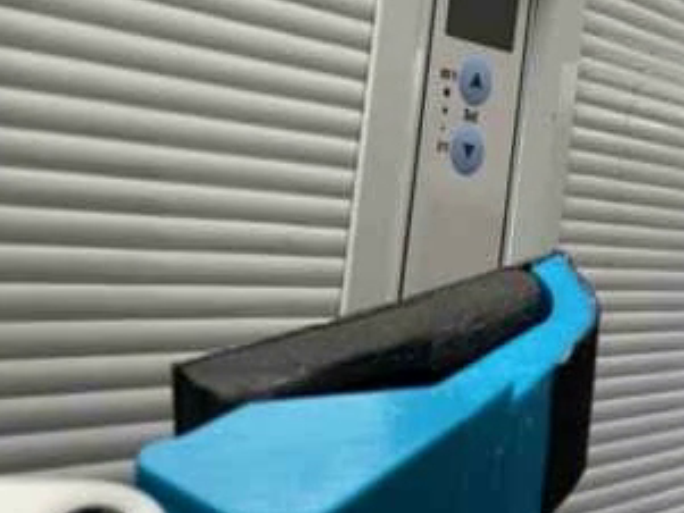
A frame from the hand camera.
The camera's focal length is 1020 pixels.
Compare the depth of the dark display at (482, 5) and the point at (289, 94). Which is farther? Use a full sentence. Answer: Depth comparison of the dark display at (482, 5) and the point at (289, 94): the farther is the dark display at (482, 5).
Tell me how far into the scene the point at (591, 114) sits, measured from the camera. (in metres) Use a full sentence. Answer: Measured from the camera, the point at (591, 114) is 0.285 m away.
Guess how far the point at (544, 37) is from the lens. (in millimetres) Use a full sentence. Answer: The distance from the camera to the point at (544, 37) is 267 mm.
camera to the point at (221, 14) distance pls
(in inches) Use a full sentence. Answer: Relative to the camera, the point at (221, 14) sits at a depth of 8.1 in.
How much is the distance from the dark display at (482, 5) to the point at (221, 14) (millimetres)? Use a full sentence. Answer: The segment joining the dark display at (482, 5) and the point at (221, 14) has a length of 78 mm.
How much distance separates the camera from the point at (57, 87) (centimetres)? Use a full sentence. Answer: The camera sees the point at (57, 87) at a depth of 18.9 cm.
